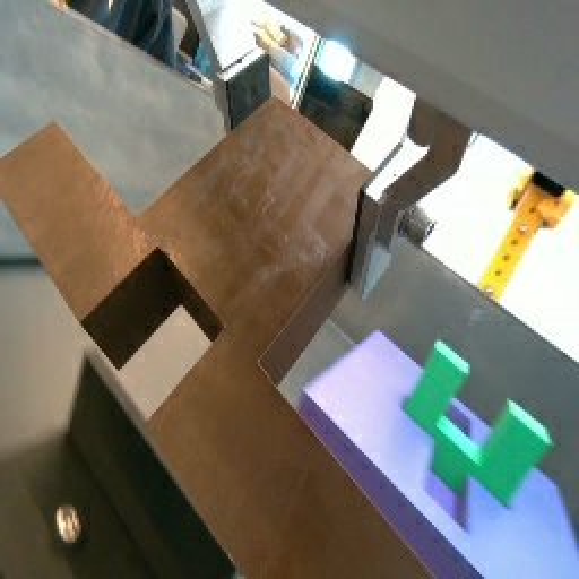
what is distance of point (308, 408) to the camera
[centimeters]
~26.9 centimeters.

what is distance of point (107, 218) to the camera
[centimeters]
~11.8 centimeters.

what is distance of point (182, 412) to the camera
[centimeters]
~9.1 centimeters.

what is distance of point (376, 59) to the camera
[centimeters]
~7.2 centimeters.

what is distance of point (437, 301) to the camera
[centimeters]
~51.5 centimeters.

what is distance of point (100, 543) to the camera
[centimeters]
~17.3 centimeters.

